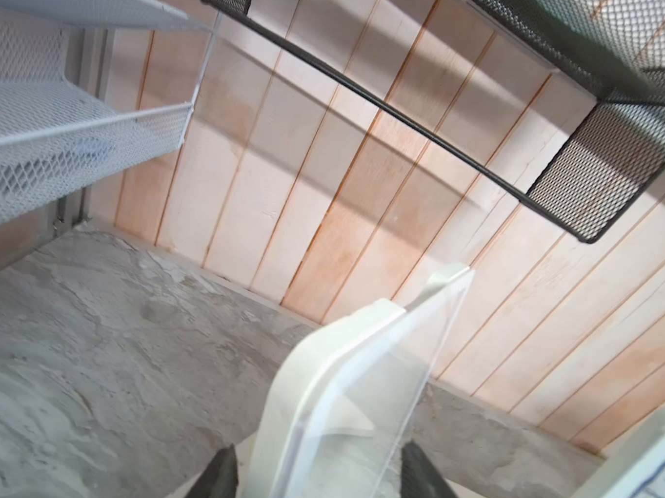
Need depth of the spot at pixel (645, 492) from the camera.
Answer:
About 7.3 in.
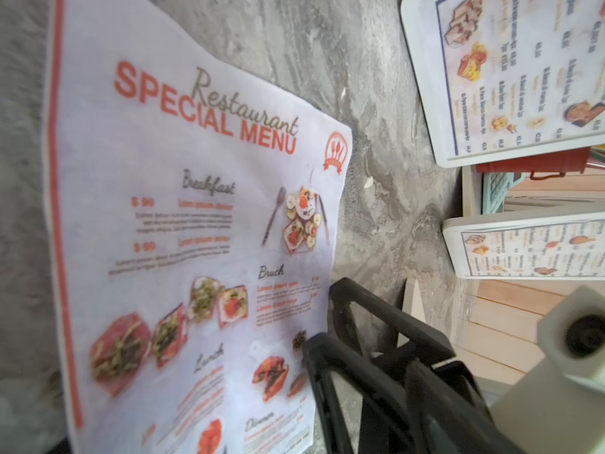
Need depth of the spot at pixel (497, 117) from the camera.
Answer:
About 8.8 in.
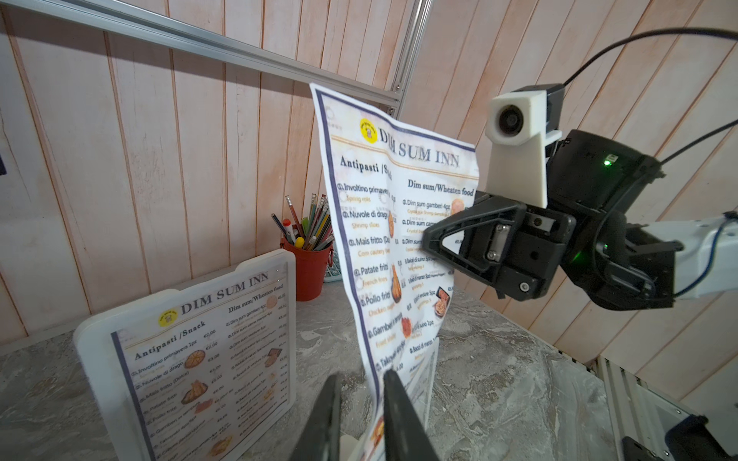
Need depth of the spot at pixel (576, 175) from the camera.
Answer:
About 7.6 in.
